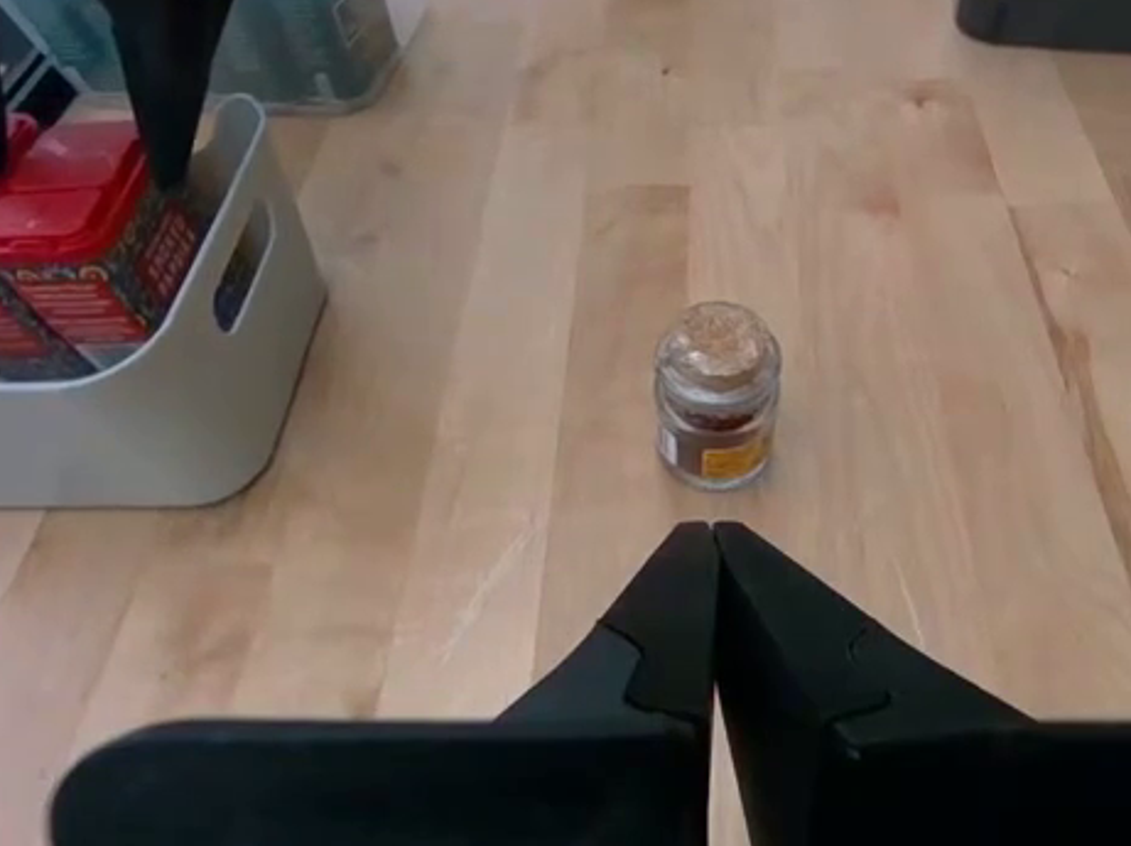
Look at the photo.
[request] Find the true width of the round jar at (720, 361). Tell me briefly.
[reply] Best guess: 0.038 m.
[request] what is distance between the red-capped tin at (89, 239) and the round jar at (720, 361)
Tell me briefly.
[reply] It's about 0.200 m.
[request] Tell me how far into the scene the round jar at (720, 361) sits, measured from the camera. Tell me briefly.
[reply] It's roughly 0.235 m from the lens.
[request] Range to the red-capped tin at (89, 239)? Tell me briefly.
[reply] I'd estimate 0.247 m.
